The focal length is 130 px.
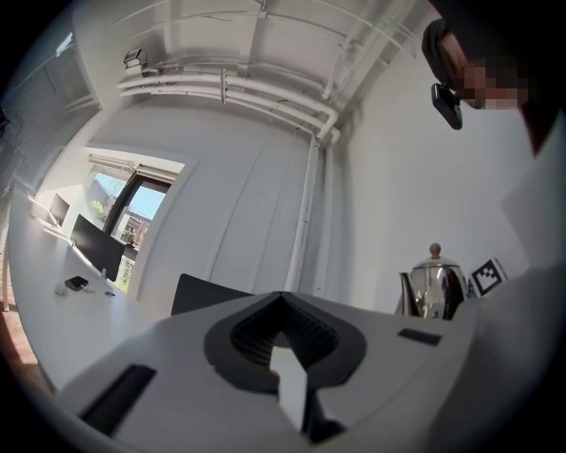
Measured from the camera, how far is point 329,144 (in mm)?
1473

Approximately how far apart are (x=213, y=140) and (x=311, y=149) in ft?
3.33

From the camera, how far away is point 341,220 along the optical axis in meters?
1.23

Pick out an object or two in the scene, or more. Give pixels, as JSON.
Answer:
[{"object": "kettle", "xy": [433, 287]}]

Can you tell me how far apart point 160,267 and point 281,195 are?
104.9 centimetres

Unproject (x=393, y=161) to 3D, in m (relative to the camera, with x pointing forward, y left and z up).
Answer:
(0.798, -0.866, 0.504)

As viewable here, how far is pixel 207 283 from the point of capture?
54.2cm

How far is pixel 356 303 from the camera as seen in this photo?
31.13 inches

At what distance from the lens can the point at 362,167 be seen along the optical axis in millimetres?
1161

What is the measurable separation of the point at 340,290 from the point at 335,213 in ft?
2.30

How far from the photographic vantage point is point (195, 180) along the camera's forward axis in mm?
926

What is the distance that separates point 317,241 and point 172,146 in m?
1.62

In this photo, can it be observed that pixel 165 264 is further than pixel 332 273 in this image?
No

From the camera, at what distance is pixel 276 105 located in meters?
1.17

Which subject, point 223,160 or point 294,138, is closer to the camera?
point 223,160

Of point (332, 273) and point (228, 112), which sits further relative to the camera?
point (228, 112)

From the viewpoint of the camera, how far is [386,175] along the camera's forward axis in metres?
0.85

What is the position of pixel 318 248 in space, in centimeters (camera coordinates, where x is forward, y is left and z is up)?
(97.6, -27.9, -16.7)
